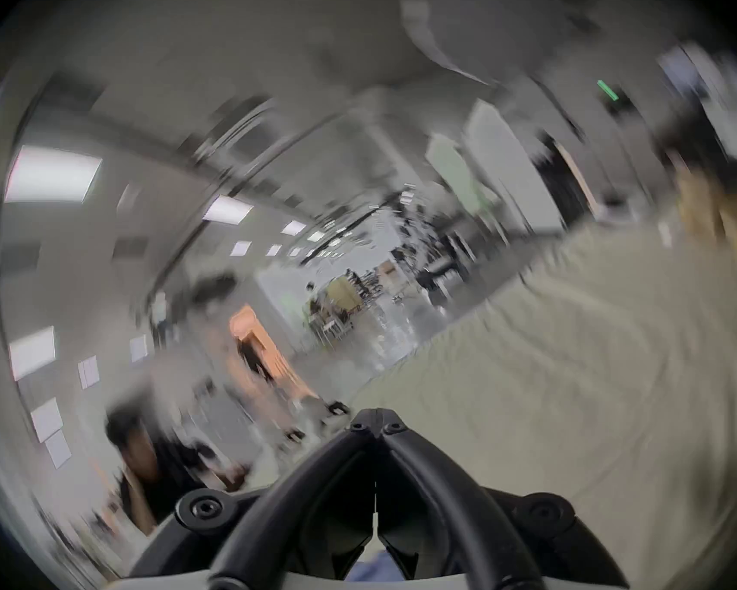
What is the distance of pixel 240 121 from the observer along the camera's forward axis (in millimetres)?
2336

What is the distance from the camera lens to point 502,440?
0.306 m

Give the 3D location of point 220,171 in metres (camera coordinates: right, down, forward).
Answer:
(-2.080, -1.757, 2.780)

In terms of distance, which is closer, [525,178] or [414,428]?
[414,428]

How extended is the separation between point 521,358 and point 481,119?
2998 millimetres

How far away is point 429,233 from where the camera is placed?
389.1 centimetres

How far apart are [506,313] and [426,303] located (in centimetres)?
280.6

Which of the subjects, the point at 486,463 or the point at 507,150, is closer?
the point at 486,463

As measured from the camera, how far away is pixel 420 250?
154.63 inches

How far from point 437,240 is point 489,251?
0.902 metres

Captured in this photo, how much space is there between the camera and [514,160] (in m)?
2.229

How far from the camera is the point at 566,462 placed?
191mm

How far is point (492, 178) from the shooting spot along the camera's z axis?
3.076 metres

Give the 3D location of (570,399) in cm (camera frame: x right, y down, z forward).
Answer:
(31.0, 15.7, 26.9)

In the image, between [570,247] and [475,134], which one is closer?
[570,247]

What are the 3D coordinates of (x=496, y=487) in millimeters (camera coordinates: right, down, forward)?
(176, 266, 239)

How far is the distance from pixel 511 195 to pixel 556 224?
3.037 ft

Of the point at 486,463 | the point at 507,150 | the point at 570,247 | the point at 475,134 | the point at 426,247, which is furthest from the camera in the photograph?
the point at 426,247

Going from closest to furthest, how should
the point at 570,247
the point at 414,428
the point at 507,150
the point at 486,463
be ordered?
the point at 486,463, the point at 414,428, the point at 570,247, the point at 507,150

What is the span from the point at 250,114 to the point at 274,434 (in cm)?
341.1

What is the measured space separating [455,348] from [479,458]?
40.9cm

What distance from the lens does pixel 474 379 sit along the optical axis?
0.505m

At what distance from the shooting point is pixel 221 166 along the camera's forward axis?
270.4 cm
